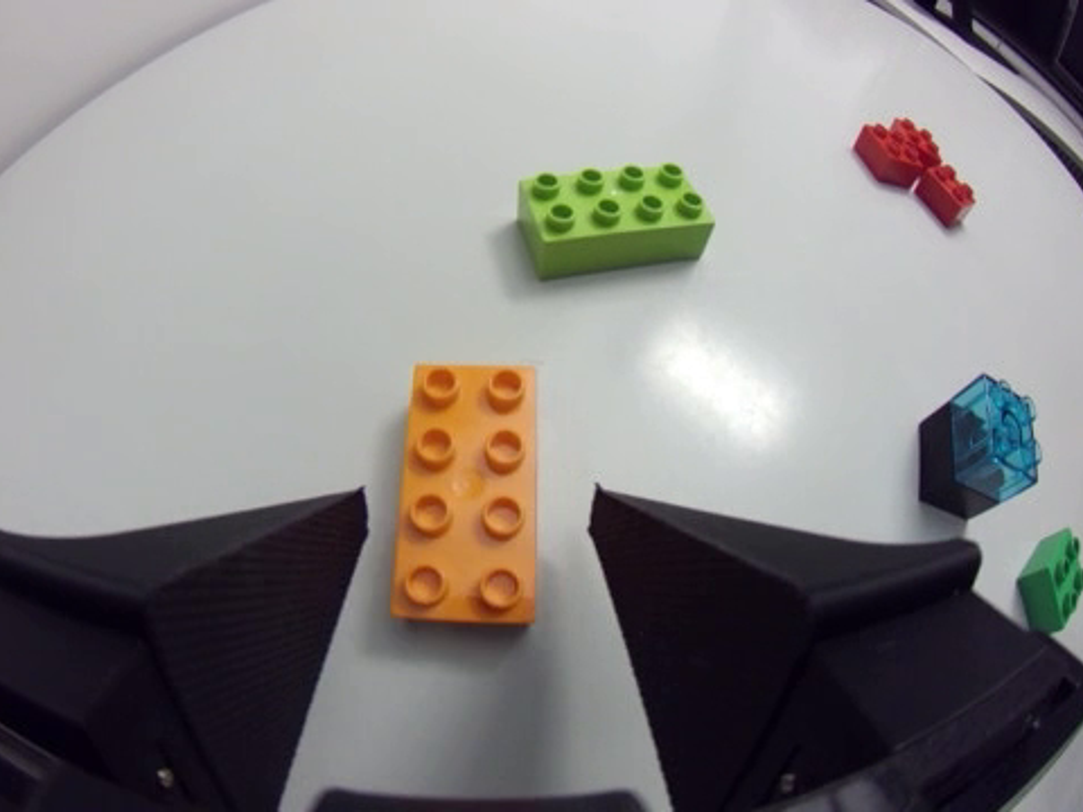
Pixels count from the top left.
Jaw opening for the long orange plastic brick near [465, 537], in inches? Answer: ~1.2 inches.
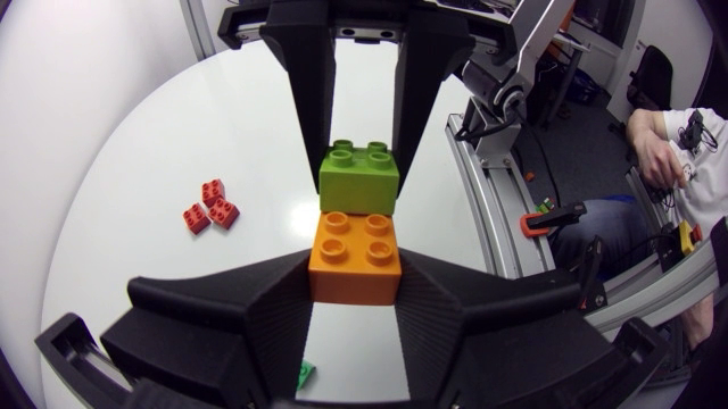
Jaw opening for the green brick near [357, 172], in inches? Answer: ~1.2 inches.
